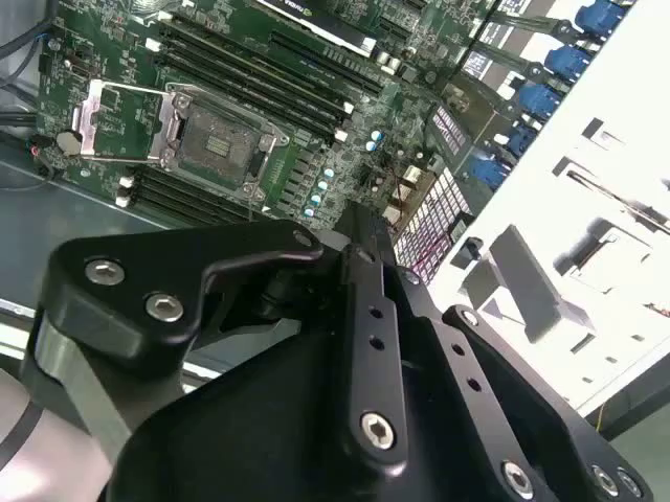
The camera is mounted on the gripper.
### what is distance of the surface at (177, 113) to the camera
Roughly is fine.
around 33 cm

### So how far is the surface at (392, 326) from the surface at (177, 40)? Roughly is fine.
around 29 cm

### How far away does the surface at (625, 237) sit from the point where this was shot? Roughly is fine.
around 38 cm

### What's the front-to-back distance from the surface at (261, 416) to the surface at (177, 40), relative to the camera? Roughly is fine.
around 23 cm

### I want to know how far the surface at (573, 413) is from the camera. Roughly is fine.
around 9 cm

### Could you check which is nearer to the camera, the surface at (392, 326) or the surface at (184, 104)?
the surface at (392, 326)

